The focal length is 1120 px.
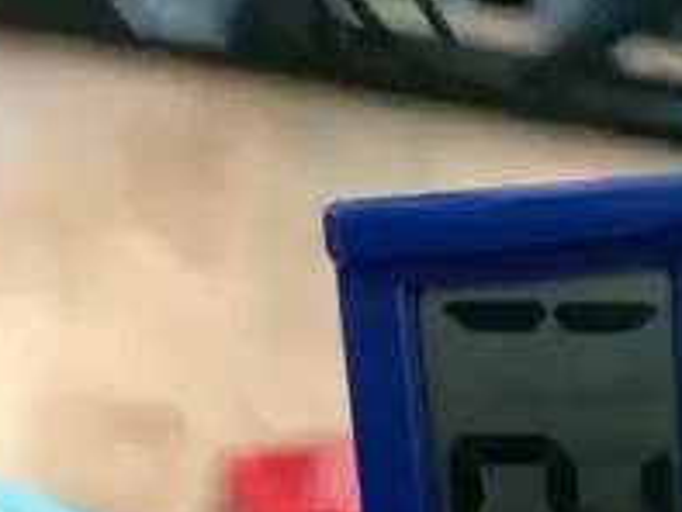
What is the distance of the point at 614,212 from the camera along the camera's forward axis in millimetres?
92

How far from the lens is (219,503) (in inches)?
13.35

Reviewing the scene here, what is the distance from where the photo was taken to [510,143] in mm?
601

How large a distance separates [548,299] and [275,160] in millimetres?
451

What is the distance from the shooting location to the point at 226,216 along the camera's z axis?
488 mm

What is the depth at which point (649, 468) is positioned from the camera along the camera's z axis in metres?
0.09

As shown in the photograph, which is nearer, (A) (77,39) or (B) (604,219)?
(B) (604,219)

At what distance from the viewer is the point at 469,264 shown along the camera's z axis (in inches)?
3.76

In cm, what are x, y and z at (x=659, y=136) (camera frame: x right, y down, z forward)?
(18.0, -6.7, 63.2)

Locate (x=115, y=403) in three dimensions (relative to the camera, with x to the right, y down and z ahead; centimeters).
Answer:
(-7.3, 4.9, 37.3)

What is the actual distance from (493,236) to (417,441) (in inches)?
0.72

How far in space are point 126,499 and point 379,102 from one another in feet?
1.10

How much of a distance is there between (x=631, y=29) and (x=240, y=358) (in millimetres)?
324

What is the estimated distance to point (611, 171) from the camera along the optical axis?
0.60m

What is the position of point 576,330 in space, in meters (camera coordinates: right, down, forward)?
(0.020, 0.006, 0.094)

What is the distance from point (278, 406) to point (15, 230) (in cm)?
13.9

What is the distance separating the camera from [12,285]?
16.56 inches

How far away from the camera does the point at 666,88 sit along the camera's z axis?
665 millimetres

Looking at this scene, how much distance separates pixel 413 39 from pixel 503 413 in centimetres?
55.6
